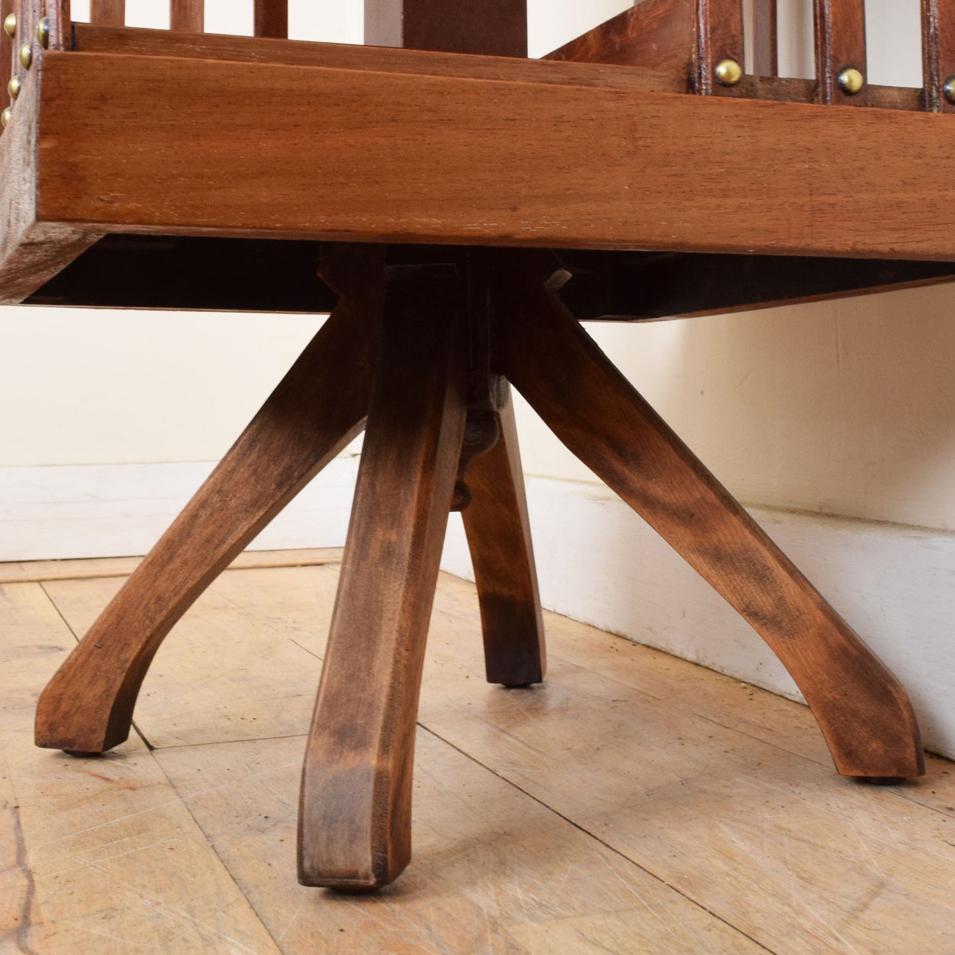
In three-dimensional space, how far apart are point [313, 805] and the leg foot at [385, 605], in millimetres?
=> 95mm
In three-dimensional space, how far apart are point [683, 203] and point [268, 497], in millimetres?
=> 305mm
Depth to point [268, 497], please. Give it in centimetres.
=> 87.9cm
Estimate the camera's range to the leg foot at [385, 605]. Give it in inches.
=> 30.1in
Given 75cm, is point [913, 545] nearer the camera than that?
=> no
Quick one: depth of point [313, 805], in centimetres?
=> 72.8cm
